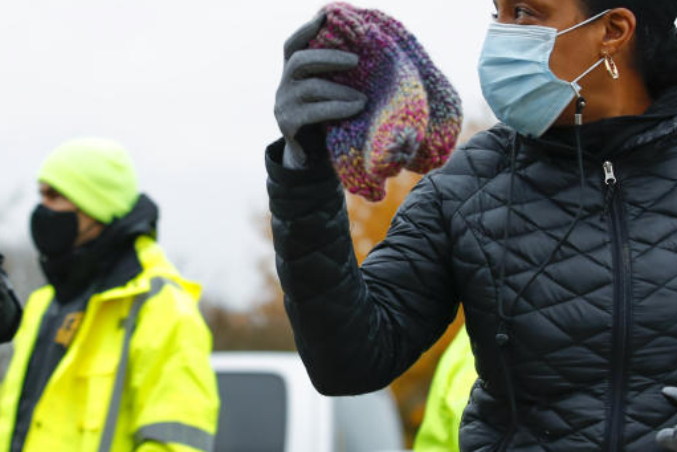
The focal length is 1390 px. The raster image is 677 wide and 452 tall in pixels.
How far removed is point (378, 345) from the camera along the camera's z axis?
2498mm

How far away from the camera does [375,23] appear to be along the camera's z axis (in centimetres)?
232

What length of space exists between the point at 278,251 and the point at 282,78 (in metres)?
0.30

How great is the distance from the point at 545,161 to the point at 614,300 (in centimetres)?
34

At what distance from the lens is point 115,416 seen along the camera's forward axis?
13.9ft

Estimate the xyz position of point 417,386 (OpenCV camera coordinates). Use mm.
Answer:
(1497, 3039, 26602)

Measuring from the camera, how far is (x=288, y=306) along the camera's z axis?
2455 mm

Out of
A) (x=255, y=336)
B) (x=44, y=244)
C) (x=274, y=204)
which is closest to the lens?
(x=274, y=204)

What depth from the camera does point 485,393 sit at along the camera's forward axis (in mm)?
2597

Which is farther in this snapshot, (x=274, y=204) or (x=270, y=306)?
(x=270, y=306)

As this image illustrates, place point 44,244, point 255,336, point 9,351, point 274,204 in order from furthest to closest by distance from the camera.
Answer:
point 255,336 > point 9,351 > point 44,244 > point 274,204

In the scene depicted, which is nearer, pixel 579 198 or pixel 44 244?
pixel 579 198

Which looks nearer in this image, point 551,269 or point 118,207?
point 551,269

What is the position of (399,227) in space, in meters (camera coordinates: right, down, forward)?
(0.12, 0.00, 2.68)

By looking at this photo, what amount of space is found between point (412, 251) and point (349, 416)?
5789 millimetres

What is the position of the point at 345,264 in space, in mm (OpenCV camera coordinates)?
(11, 65, 2374)

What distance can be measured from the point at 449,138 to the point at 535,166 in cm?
27

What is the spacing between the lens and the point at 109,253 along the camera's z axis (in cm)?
455

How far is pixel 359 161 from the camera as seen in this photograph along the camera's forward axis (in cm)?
225

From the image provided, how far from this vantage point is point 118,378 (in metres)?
4.28

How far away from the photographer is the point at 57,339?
4.40m

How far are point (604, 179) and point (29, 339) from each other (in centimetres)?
255

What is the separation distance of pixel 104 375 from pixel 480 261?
203 centimetres
